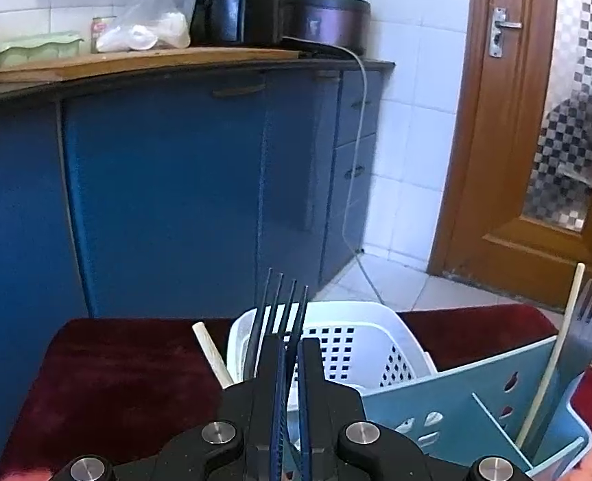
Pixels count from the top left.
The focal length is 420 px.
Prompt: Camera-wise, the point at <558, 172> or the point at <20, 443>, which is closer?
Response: The point at <20, 443>.

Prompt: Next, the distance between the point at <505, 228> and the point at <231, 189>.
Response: Around 1.08 metres.

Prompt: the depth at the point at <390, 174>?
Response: Around 1.58 metres.

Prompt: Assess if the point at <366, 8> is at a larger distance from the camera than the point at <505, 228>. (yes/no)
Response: No.

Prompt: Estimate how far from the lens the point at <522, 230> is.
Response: Around 1.40 metres.

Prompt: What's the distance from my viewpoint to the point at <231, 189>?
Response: Around 0.84 metres.

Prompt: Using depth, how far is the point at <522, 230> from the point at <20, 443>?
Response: Around 1.57 metres.

